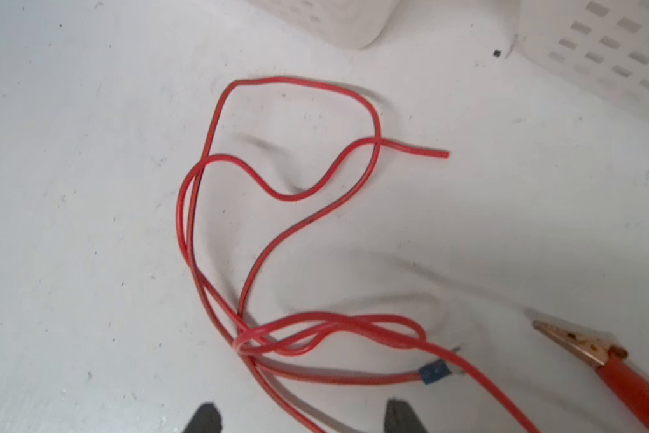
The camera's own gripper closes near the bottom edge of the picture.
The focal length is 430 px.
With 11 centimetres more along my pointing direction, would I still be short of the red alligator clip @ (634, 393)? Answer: No.
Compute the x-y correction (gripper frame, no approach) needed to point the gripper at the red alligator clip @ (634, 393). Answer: 12.3 centimetres right, then 4.8 centimetres down.
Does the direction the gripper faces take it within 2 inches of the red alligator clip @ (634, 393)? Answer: No.
